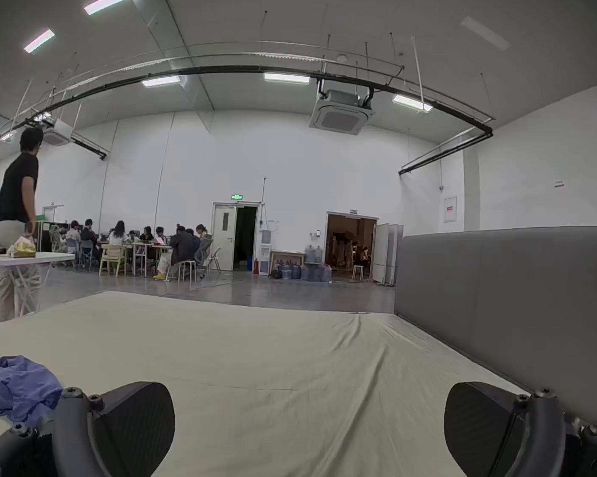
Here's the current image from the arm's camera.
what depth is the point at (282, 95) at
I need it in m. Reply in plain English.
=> About 6.51 meters.
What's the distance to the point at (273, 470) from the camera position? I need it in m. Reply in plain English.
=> The depth is 0.27 meters.
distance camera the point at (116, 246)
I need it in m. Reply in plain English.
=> The camera is 4.32 meters from the point at (116, 246).
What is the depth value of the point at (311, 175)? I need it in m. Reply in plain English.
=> Roughly 7.51 meters from the viewpoint.
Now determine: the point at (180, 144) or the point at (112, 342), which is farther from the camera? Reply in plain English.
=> The more distant is the point at (180, 144).
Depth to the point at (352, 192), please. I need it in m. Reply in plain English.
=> 7.62 meters, roughly.
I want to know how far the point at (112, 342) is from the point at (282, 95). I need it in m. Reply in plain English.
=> My estimate is 7.51 meters.
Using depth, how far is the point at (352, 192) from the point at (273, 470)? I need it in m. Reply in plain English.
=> ~7.79 meters
